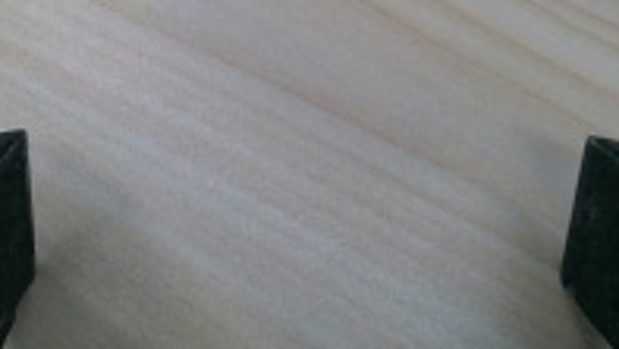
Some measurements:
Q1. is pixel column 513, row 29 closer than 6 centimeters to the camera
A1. no

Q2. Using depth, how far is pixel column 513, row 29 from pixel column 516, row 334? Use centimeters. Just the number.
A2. 5.5

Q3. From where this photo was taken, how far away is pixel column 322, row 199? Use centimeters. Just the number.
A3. 11.1

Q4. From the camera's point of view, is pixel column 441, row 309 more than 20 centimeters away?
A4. no

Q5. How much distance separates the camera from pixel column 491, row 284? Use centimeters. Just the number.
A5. 10.8

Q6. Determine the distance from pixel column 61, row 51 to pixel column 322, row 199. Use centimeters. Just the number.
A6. 5.3

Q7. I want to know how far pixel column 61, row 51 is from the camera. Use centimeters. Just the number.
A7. 11.7

